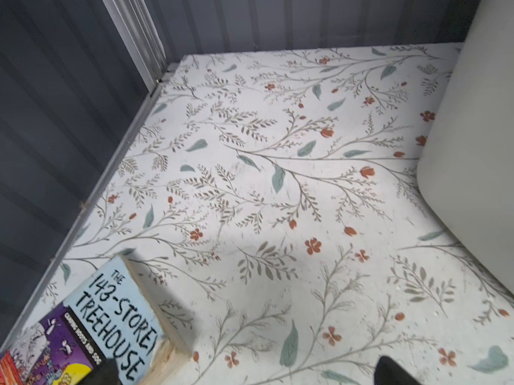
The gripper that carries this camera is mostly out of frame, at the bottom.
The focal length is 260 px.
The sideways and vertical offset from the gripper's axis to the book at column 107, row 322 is 121 mm left and 90 mm down.
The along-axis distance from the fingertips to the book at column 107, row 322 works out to 113 mm.
